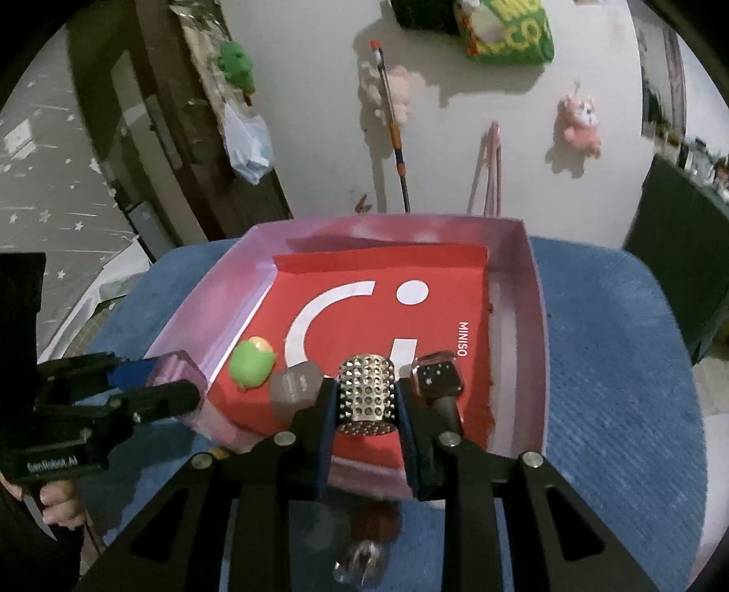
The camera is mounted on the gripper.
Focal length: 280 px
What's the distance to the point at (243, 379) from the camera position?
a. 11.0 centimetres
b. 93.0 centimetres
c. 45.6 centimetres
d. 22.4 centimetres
d. 22.4 centimetres
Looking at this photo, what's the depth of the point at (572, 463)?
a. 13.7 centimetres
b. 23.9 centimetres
a. 13.7 centimetres
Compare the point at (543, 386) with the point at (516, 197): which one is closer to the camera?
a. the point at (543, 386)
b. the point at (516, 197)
a. the point at (543, 386)
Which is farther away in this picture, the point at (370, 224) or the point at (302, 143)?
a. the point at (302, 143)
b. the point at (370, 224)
a. the point at (302, 143)
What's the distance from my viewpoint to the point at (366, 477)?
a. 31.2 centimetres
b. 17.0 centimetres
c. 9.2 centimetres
b. 17.0 centimetres
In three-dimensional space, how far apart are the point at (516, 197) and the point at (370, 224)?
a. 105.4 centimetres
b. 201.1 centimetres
a. 105.4 centimetres
